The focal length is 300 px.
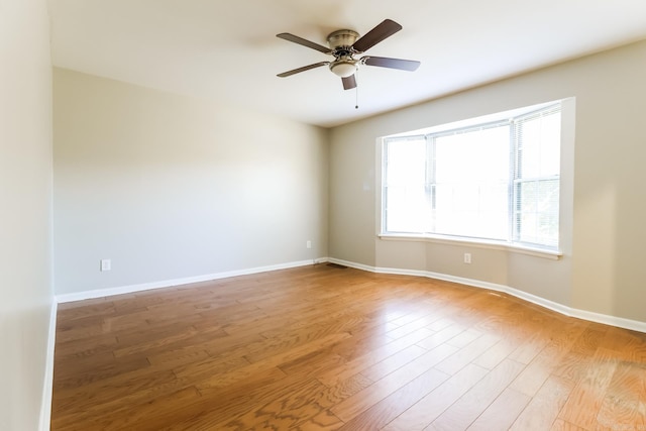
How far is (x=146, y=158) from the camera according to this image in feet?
11.9

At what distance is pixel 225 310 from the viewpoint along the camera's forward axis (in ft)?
9.96

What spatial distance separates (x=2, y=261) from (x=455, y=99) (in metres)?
4.22

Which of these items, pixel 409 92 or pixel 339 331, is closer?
pixel 339 331

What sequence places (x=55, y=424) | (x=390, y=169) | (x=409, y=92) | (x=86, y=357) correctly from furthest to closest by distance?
(x=390, y=169)
(x=409, y=92)
(x=86, y=357)
(x=55, y=424)

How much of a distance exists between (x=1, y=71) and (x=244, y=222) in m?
3.82

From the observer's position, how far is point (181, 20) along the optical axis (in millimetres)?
2268

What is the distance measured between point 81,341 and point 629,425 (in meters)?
3.55

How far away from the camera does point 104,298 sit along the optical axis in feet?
10.9

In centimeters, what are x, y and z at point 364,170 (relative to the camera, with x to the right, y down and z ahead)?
(69, -75, 488)

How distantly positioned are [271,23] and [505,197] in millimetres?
3271

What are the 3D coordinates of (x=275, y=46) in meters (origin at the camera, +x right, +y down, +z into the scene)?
(-0.42, -1.49, 2.62)

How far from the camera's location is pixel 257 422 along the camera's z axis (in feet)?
4.91

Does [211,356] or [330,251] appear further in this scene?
[330,251]

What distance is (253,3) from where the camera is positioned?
2.07 meters

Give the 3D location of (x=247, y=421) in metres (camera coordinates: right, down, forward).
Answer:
(-0.38, 1.05, 1.51)

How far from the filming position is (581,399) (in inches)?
66.1

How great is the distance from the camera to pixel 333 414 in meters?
1.56

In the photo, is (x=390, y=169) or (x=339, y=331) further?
(x=390, y=169)

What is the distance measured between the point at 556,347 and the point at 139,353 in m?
3.12

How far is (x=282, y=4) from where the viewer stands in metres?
2.08

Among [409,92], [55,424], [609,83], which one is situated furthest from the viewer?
[409,92]

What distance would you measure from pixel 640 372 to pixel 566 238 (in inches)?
51.7
